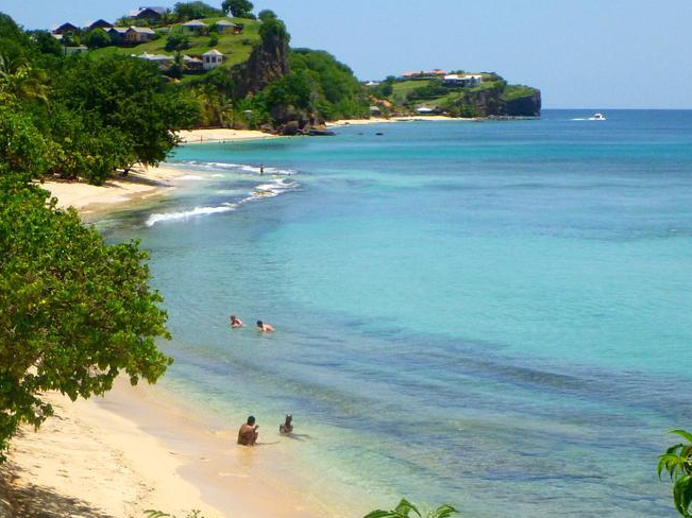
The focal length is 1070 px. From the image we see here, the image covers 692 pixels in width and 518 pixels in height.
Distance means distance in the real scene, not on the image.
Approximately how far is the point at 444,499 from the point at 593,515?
80.0 inches

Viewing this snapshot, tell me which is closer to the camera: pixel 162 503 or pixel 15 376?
pixel 15 376

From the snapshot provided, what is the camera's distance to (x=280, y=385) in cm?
2136

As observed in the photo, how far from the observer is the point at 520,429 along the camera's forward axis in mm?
18473

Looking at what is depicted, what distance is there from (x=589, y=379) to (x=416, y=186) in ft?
175

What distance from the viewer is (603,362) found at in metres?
24.3

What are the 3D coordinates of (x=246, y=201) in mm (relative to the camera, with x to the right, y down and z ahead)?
(-5515, -3183, 59115)

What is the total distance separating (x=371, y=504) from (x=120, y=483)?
11.3 feet

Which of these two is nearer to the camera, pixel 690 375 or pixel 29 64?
pixel 690 375

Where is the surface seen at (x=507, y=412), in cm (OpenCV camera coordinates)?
(299, 284, 1974)

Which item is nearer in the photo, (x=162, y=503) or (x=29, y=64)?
(x=162, y=503)

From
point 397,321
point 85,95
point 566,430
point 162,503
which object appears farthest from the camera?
point 85,95

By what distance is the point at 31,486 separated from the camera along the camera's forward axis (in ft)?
43.5

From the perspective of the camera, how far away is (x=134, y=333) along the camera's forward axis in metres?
12.2

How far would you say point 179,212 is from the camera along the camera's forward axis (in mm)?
51238

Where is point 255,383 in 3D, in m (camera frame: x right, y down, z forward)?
(-1.83, 2.53, 21.54)

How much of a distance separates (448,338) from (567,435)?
8.68 m

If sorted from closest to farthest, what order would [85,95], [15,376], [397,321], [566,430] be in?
[15,376], [566,430], [397,321], [85,95]

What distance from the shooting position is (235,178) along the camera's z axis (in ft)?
245

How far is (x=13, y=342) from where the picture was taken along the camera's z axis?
11.2 meters

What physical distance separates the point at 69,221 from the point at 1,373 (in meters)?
2.71

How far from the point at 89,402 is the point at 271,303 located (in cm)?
1152

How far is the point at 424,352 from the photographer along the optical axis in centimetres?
2488
